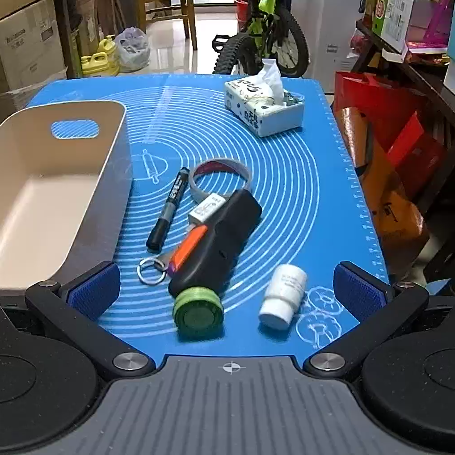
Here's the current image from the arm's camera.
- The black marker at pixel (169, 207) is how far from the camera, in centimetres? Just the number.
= 43.1
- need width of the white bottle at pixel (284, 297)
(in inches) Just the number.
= 1.5
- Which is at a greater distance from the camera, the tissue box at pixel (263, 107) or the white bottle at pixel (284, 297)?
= tissue box
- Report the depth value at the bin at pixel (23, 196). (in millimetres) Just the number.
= 450
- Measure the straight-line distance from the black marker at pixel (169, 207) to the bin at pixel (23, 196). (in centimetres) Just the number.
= 24.5
